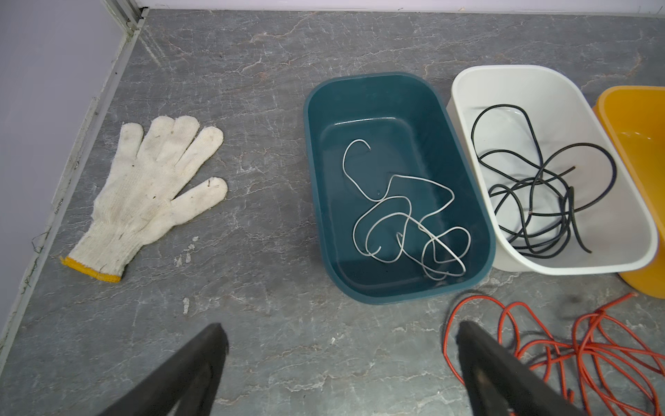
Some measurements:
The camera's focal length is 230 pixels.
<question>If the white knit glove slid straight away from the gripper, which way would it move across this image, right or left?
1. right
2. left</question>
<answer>2</answer>
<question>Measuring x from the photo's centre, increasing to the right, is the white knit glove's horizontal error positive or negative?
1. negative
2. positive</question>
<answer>1</answer>
